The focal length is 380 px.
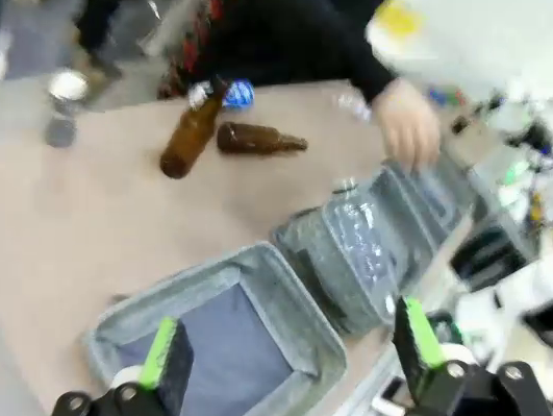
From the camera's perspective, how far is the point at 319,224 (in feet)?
1.792

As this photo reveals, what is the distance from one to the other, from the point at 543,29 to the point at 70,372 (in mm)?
3665

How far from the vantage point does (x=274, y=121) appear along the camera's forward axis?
0.807 metres

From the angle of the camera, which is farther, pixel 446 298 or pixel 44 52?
pixel 44 52

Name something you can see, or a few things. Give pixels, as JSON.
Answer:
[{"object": "blue can", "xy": [239, 93]}]

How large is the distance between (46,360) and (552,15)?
12.199 feet

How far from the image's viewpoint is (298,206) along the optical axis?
703 millimetres

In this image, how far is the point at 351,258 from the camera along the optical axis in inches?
23.57

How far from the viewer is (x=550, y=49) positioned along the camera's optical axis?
241.2 centimetres

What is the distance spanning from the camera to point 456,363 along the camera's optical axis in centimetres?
9.4

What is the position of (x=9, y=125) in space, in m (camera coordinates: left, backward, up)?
(1.166, -1.339, 0.369)

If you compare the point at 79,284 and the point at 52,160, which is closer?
the point at 79,284

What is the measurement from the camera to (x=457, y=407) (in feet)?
0.276

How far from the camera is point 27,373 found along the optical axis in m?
0.330

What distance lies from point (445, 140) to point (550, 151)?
100.3 centimetres

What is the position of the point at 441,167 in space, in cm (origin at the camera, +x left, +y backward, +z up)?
(-47.9, -102.8, 12.0)

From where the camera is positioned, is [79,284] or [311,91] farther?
[311,91]

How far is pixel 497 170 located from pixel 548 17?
170.1 centimetres
